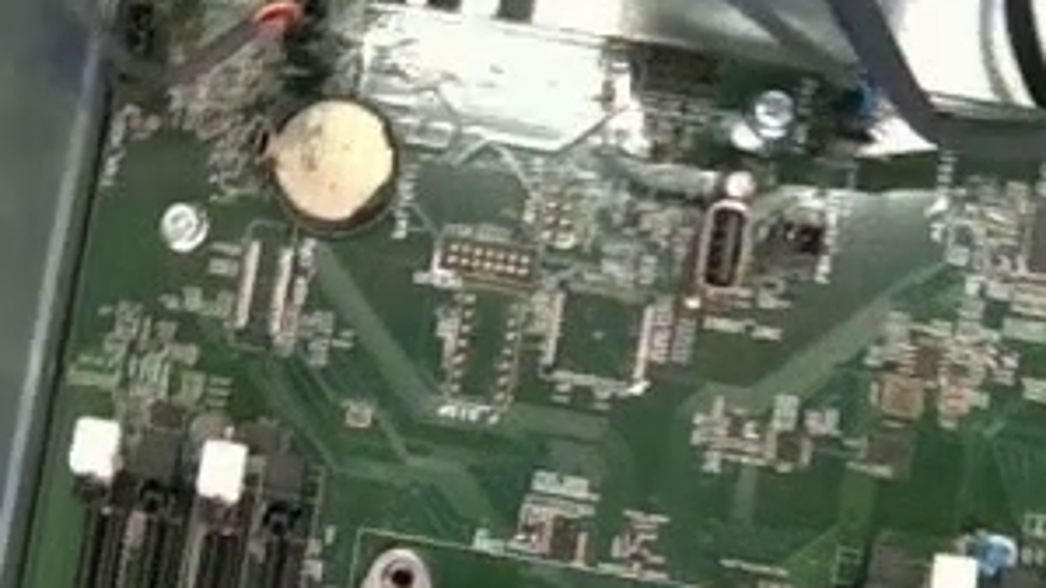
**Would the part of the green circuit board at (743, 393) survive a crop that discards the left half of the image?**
yes

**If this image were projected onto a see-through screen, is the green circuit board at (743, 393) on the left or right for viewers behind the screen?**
left

